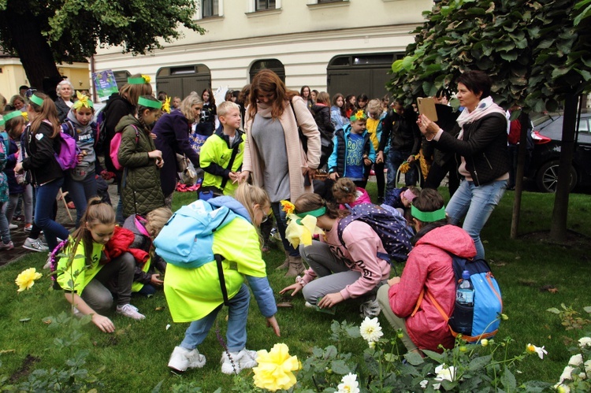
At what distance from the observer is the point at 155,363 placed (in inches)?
139

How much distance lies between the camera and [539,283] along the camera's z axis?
4.96 metres

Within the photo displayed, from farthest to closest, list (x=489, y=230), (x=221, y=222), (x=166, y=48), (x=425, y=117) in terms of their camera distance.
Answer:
(x=166, y=48)
(x=489, y=230)
(x=425, y=117)
(x=221, y=222)

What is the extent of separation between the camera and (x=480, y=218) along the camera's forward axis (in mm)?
4406

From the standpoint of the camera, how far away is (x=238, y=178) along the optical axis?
16.5 ft

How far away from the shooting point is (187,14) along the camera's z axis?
16328 mm

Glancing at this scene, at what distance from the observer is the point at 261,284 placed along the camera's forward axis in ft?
10.6

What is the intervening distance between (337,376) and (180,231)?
1235mm

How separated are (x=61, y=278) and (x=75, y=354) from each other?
1.15m

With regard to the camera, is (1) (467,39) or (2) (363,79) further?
(2) (363,79)

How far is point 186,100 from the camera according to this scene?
6.81 meters

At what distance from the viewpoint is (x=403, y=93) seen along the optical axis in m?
5.55

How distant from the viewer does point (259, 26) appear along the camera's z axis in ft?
64.1

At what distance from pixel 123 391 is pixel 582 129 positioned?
378 inches

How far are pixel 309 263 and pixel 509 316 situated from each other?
171 centimetres

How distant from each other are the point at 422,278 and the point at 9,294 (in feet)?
12.9

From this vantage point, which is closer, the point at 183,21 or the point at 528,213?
the point at 528,213

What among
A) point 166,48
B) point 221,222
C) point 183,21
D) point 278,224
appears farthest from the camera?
point 166,48

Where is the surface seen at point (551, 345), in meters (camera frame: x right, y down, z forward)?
(1.83, 1.06, 3.64)

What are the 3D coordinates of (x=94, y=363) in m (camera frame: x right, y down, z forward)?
(-1.39, 1.16, 3.53)

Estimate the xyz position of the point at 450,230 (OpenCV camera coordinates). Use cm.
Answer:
(93, 20, 305)

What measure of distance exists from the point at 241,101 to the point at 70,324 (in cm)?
402
